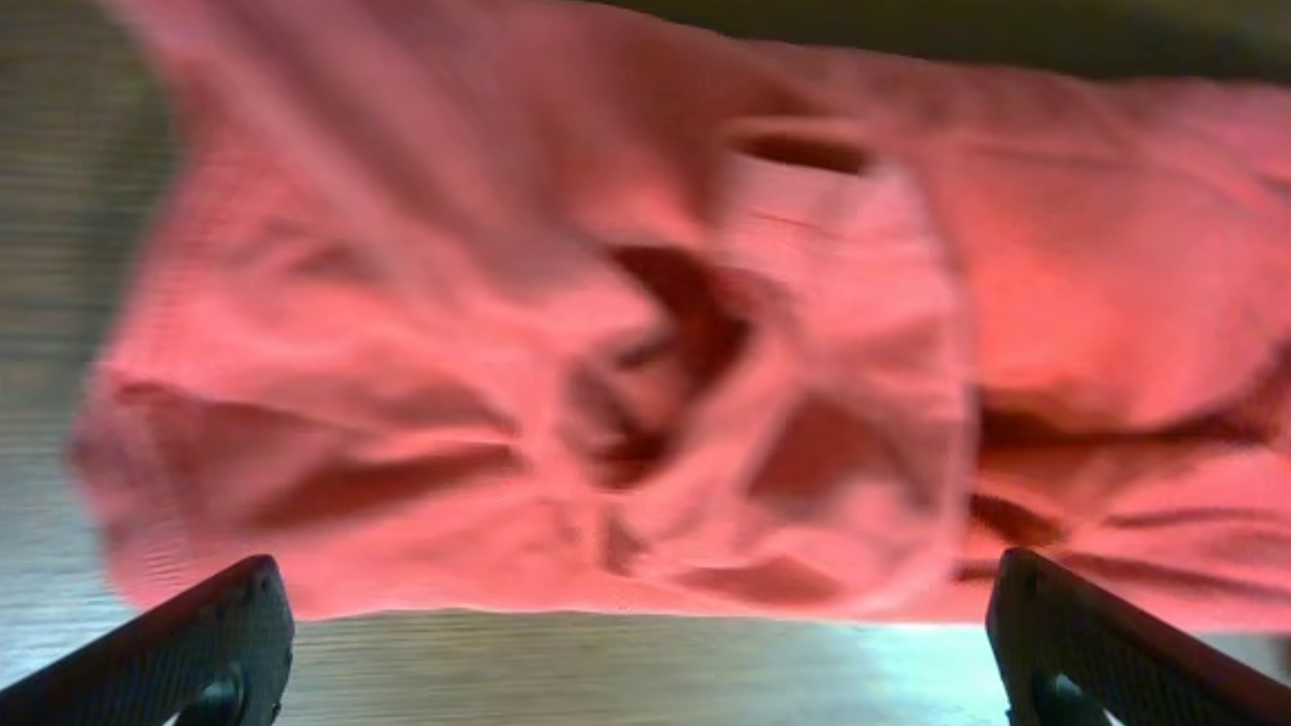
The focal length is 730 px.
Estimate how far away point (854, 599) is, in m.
0.157
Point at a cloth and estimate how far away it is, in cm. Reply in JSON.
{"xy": [651, 316], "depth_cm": 14.6}
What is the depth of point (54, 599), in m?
0.173
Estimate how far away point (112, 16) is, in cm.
14.6
